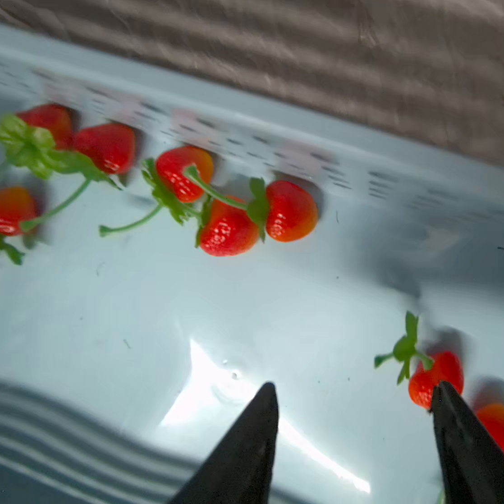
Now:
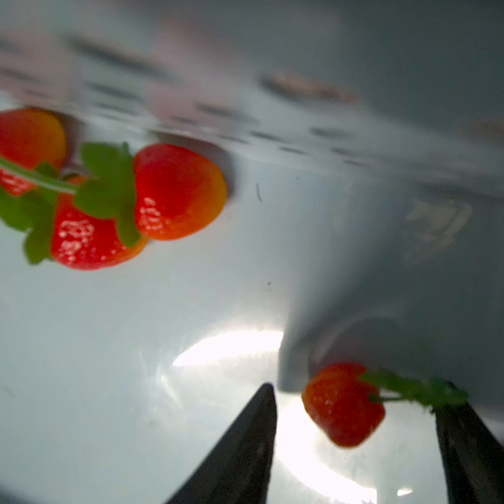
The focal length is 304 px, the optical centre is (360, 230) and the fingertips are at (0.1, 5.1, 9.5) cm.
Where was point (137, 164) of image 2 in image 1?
[271, 192]
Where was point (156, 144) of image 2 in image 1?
[278, 180]
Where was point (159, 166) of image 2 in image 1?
[284, 195]
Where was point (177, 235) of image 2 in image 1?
[290, 238]
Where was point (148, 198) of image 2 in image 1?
[280, 214]
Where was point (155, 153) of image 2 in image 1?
[282, 186]
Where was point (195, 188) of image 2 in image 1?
[303, 210]
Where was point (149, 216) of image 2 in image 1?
[279, 225]
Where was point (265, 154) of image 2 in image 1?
[343, 192]
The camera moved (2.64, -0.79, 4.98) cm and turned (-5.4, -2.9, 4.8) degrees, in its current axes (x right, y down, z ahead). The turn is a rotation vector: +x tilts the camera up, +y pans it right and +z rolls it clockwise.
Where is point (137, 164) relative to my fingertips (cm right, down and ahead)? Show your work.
In image 1: (271, 192)
Lens distortion: small
Corrected for the turn = (271, 192) rotated by (5.4, 2.9, -4.8) degrees = (282, 170)
Shift in x = 282 − 137 = 145 px
Pixels from centre = 282 − 360 = -78 px
Depth = (focal length × move right − pixels from centre × move ahead) ÷ shift = (304 × 2.64 − (-78) × 4.98) ÷ 145 = (802.56 − (-388.44)) ÷ 145 = 1191 ÷ 145 = 8.2 cm
Right of the camera = (x − centre x) × depth ÷ focal length = (137 − 360) × 8.2 ÷ 304 = -6.0 cm
Down from the camera = (y − centre y) × depth ÷ focal length = (164 − 230) × 8.2 ÷ 304 = -1.8 cm
Offset = (right, down, depth) − fingertips = (-6.0, -1.8, 8.2) − (0.1, 5.1, 9.5) = (-6.1, -6.9, -1.3) cm
Between the fingers? no
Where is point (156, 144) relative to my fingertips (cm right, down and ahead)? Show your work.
In image 1: (278, 180)
Lens distortion: small
Corrected for the turn = (278, 180) rotated by (5.4, 2.9, -4.8) degrees = (288, 157)
Shift in x = 288 − 156 = 132 px
Pixels from centre = 288 − 360 = -72 px
Depth = (focal length × move right − pixels from centre × move ahead) ÷ shift = (304 × 2.64 − (-72) × 4.98) ÷ 132 = (802.56 − (-358.56)) ÷ 132 = 1161.12 ÷ 132 = 8.8 cm
Right of the camera ≈ -5.9 cm
Down from the camera ≈ -2.3 cm
Offset = (right, down, depth) − fingertips = (-5.9, -2.3, 8.8) − (0.1, 5.1, 9.5) = (-6.0, -7.4, -0.7) cm
Between the fingers? no
